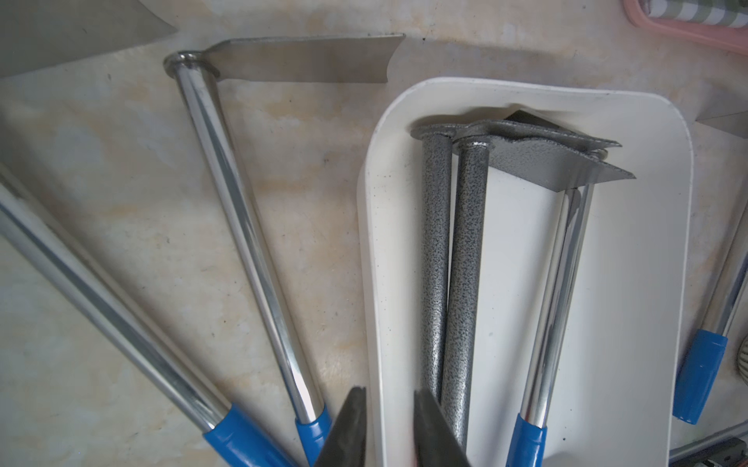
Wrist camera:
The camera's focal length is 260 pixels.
Would the hand remain short of the speckled rough-coated shaft at (471, 150) following a 7 centimeters forward move along its axis?

Yes

Do I correct left or right to get aligned with the speckled rough-coated shaft at (471, 150)?

Right

wrist view, how much up or down to line the jaws with the speckled rough-coated shaft at (471, 150)?

Up 5.7 centimeters

